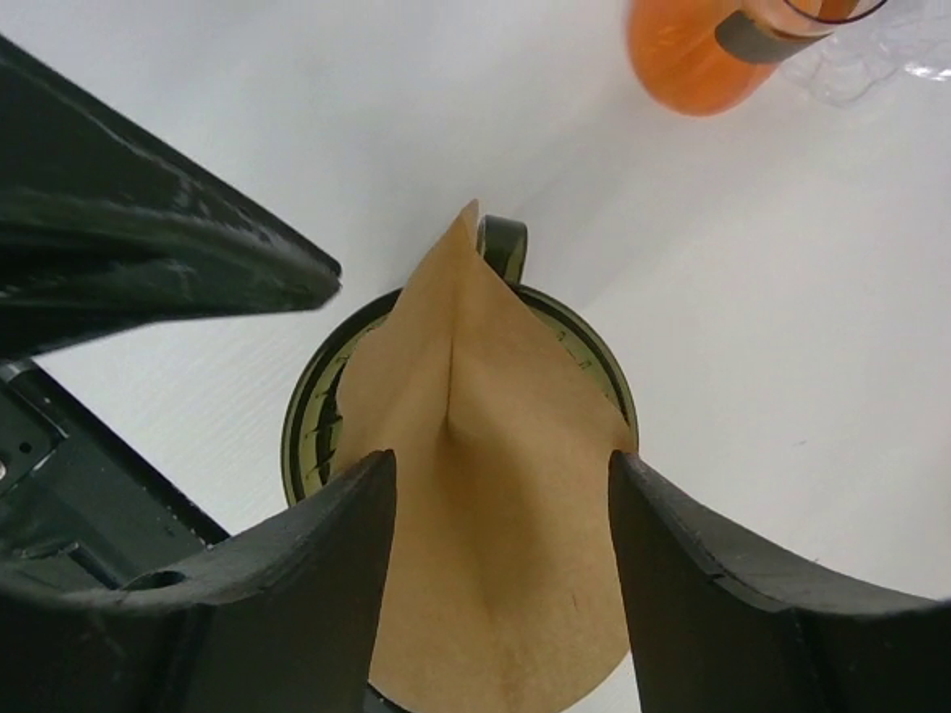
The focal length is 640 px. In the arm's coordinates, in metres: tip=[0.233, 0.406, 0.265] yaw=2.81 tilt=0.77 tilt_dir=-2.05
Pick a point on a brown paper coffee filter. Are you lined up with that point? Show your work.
Brown paper coffee filter: at (503, 615)
Spot straight below the gripper: (486, 436)
Error right in the picture ≈ 0.004 m
Error up in the picture ≈ -0.052 m
Picture right, in the arm's axes = (cos(yaw), sin(yaw)) = (cos(2.81), sin(2.81)) = (-0.946, 0.326)
Picture up, in the arm's axes = (-sin(yaw), cos(yaw)) = (-0.326, -0.946)
Move = error right × picture right + error up × picture up = 0.004 × (-0.946, 0.326) + (-0.052) × (-0.326, -0.946) = (0.013, 0.050) m
Goal = tip + move = (0.233, 0.406) + (0.013, 0.050) = (0.246, 0.456) m
Length of the move = √(0.013² + 0.050²) = 0.052 m
Lined up (within 0.02 m)? 0.052 ≥ 0.02, so no
